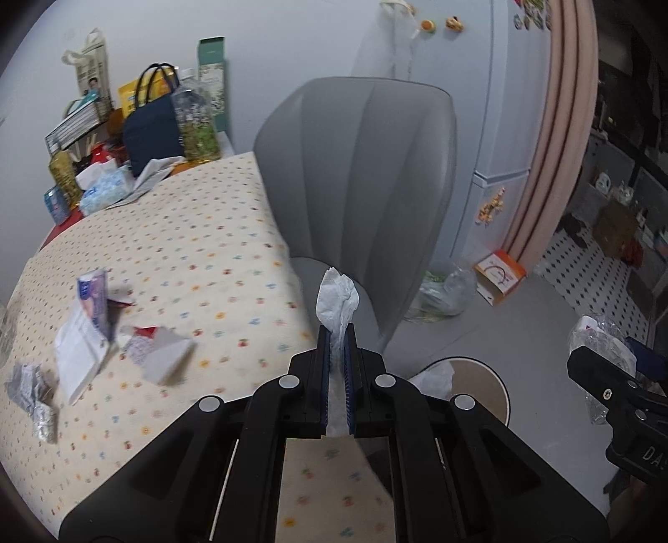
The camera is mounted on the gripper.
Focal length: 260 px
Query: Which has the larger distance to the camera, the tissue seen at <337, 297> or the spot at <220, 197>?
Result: Looks like the spot at <220, 197>.
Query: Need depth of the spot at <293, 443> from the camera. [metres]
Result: Approximately 0.134 m.
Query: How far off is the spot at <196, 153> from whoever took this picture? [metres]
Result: Close to 0.468 m.
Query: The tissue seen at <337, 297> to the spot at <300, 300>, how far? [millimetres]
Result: Roughly 111 mm.
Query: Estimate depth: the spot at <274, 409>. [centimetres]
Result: 6.0 cm from the camera.
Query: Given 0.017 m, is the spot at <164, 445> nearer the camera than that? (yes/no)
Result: No
